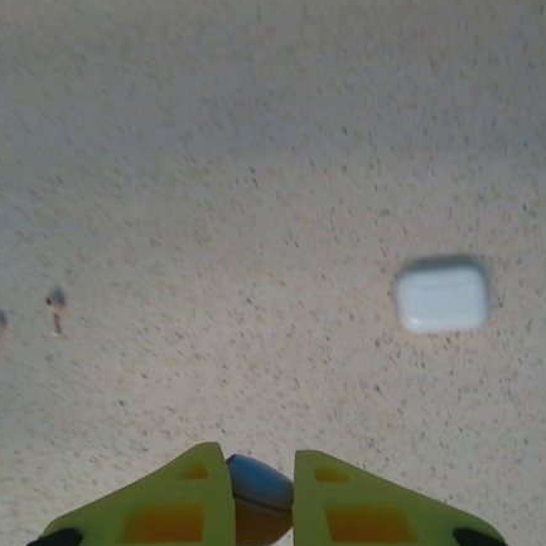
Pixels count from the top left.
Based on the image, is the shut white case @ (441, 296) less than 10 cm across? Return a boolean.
true

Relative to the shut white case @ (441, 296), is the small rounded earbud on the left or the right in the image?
left

